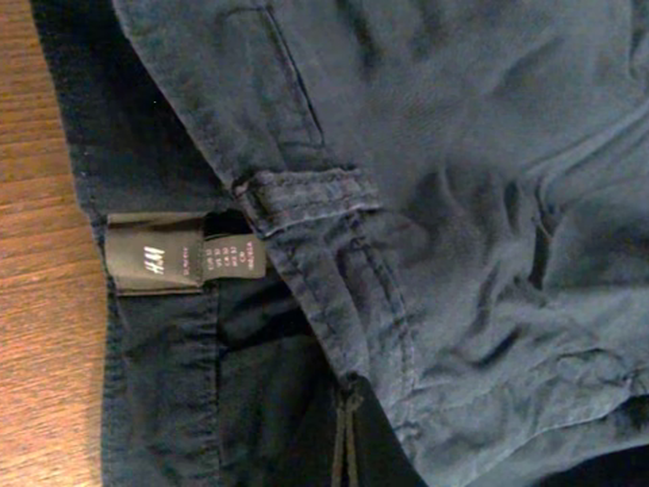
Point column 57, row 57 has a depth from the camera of 5.7 in.
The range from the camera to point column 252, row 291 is 6.2 in.
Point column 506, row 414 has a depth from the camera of 7.1 in.
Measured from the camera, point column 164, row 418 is 5.9 in away.
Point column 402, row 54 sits 6.6 in from the camera.
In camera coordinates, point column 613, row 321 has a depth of 7.4 in.
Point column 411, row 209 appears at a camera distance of 6.6 in.
